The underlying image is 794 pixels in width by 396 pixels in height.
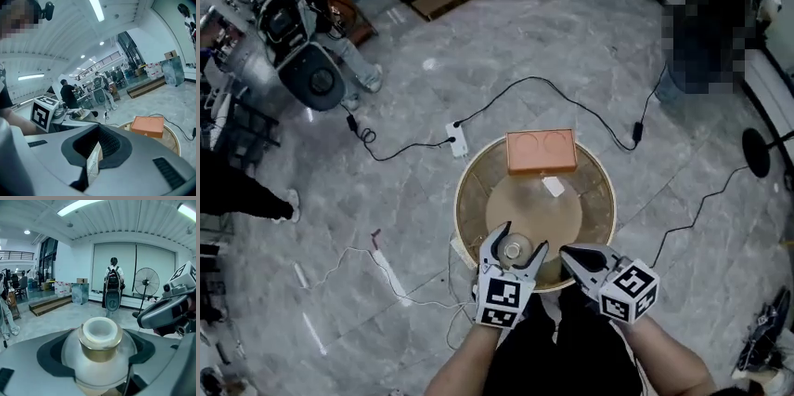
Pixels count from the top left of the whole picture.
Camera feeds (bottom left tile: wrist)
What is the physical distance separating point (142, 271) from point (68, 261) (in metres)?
3.26

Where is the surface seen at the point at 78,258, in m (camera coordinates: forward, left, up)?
(2.608, 0.883, 1.824)

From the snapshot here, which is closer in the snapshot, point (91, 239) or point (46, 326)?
point (46, 326)

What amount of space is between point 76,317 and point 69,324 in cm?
29.8

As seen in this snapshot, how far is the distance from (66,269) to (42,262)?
379.2cm

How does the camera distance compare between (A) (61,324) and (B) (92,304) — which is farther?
(B) (92,304)

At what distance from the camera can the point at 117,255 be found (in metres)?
2.19

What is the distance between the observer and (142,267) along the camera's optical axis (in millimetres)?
1988

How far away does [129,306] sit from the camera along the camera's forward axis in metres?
2.28

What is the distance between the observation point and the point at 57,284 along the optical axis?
2.44 m

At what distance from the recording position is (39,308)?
152.7cm

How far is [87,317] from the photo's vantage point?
1.64 meters

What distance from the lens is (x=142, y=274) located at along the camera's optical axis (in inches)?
57.88

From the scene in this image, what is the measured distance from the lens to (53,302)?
204.3cm

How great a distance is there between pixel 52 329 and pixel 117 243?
346.8 centimetres

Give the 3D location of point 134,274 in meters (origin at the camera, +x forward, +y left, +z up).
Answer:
(2.156, -1.403, 0.906)

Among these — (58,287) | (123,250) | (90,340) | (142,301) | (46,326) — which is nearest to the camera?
(90,340)
